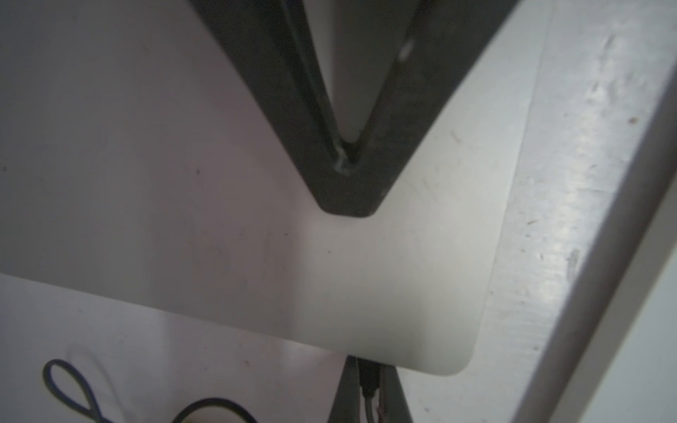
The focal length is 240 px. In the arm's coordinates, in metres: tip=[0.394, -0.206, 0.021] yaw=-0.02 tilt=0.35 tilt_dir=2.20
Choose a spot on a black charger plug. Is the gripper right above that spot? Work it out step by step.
Black charger plug: at (367, 377)
Where the gripper would land: (353, 350)
Gap right in the picture ≈ 0.006 m
Gap up in the picture ≈ -0.006 m
Picture right, in the arm's axes = (cos(yaw), sin(yaw)) = (cos(-0.02), sin(-0.02)) = (1.000, -0.020)
Picture up, in the arm's axes = (-sin(yaw), cos(yaw)) = (0.020, 1.000)
Move = gap right × picture right + gap up × picture up = 0.006 × (1.000, -0.020) + (-0.006) × (0.020, 1.000) = (0.006, -0.006) m
Goal = tip + move = (0.394, -0.206) + (0.006, -0.006) = (0.400, -0.212) m
Length of the move = √(0.006² + (-0.006)²) = 0.008 m
Lined up (within 0.02 m)? 0.008 < 0.02, so yes
